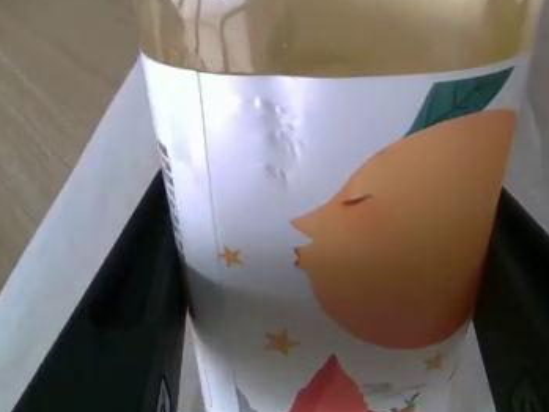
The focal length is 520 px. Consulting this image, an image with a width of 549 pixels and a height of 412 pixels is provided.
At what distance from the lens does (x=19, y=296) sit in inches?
10.36

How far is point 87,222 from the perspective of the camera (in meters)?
0.272

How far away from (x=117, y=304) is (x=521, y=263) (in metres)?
0.071

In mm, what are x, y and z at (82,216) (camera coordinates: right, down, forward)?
(-102, 5, 275)

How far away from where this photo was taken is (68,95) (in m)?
0.334

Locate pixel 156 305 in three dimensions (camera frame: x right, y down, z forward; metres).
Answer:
(-0.020, 0.017, 0.088)

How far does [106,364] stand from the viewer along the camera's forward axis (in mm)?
76

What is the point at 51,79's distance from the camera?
1.147ft

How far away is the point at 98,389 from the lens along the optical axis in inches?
2.87

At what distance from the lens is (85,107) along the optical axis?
32.2 cm

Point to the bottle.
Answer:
(321, 231)

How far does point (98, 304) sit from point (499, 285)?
6.9cm

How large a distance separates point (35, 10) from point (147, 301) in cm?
39.3

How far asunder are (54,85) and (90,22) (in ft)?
0.191

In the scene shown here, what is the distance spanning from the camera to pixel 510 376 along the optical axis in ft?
0.287
